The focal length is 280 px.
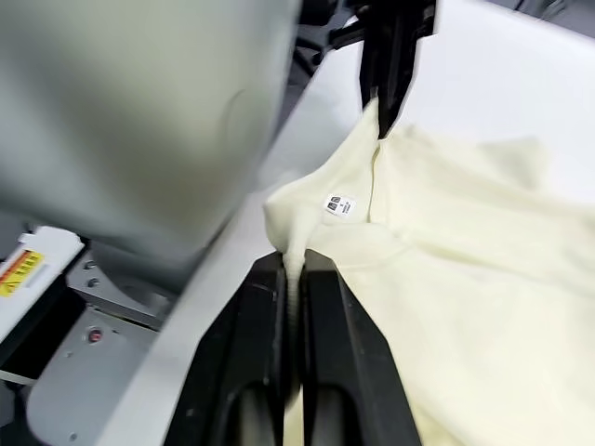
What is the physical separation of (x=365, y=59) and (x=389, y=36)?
0.068 feet

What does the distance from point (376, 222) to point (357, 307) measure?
0.440 ft

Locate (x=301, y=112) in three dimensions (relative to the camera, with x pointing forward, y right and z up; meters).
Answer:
(0.278, 0.005, 0.124)

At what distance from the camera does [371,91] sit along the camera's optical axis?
201mm

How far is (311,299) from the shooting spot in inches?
2.60

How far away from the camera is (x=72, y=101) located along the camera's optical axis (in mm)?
86

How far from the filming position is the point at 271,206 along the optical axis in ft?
0.346

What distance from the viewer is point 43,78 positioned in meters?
0.078

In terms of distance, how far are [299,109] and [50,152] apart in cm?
23.2

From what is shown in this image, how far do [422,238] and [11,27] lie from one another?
0.207 m

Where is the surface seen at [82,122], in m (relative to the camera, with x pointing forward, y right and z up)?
(0.091, -0.069, 0.038)

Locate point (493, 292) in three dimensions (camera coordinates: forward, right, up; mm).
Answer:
(176, 123, -33)

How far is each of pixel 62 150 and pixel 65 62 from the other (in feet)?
0.087

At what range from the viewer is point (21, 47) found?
7.2 centimetres

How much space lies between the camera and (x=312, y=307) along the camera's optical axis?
0.212ft

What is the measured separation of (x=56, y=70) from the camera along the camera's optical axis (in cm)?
8.0

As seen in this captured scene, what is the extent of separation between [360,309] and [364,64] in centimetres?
19.7

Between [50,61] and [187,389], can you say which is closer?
[187,389]

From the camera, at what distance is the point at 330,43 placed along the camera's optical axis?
219 mm
